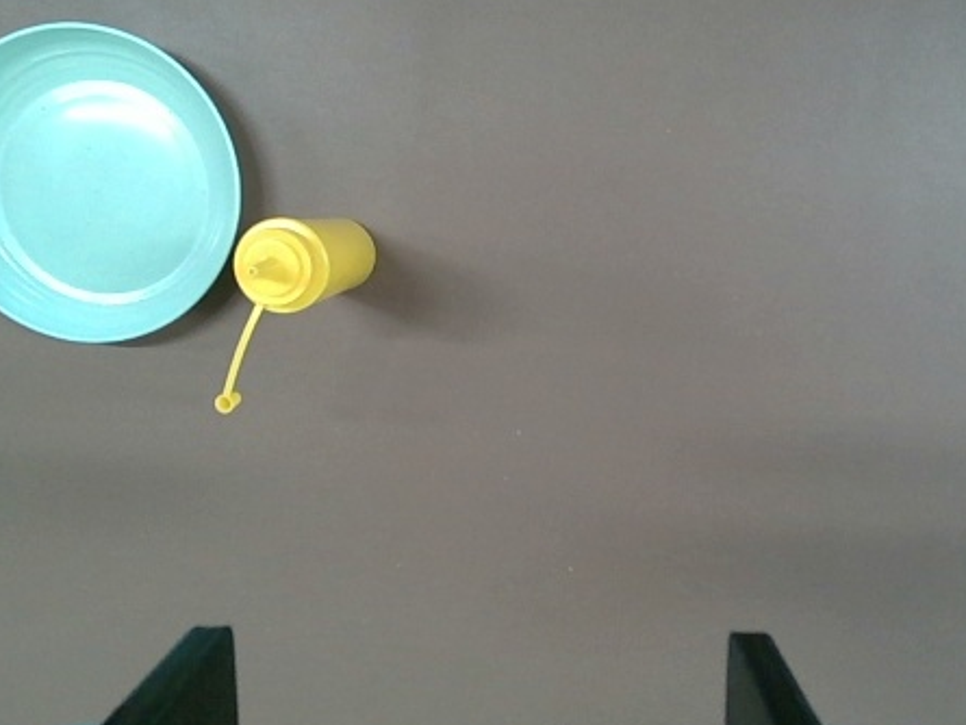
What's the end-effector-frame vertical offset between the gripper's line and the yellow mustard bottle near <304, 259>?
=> up: 72 mm
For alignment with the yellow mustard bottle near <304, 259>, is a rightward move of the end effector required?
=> no
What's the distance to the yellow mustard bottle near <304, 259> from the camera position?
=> about 416 mm
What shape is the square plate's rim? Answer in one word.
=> Round
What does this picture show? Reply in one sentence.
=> A turquoise plate and a yellow squeeze bottle sit on a plain grey-brown surface, with the dark tips of a gripper at the bottom edge.
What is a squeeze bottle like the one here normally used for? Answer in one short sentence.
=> It is used for holding and squirting out sauces such as mustard.
